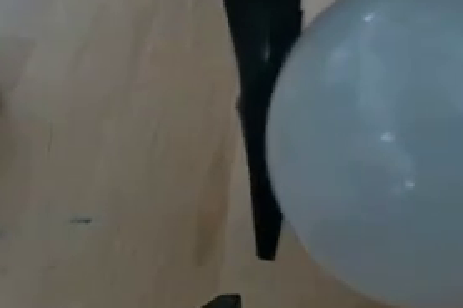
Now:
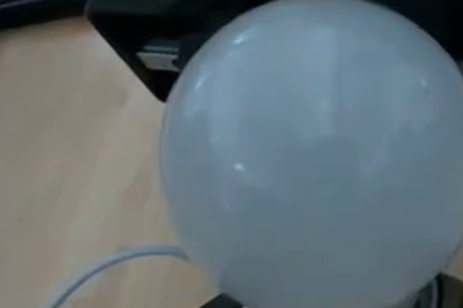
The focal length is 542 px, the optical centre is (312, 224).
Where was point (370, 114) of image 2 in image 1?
moved
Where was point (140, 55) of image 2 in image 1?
moved
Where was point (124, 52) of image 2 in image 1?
moved
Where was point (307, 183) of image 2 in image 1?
moved
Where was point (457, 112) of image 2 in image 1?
moved
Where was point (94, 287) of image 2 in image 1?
out of view
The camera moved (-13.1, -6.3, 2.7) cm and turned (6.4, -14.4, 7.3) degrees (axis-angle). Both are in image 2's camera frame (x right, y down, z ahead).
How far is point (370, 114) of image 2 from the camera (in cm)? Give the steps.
Match in image 1: it moved, so can't triangulate
Depth ≈ 7.7 cm
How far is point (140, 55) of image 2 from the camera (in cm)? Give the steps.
Match in image 1: it moved, so can't triangulate
Depth ≈ 16.5 cm
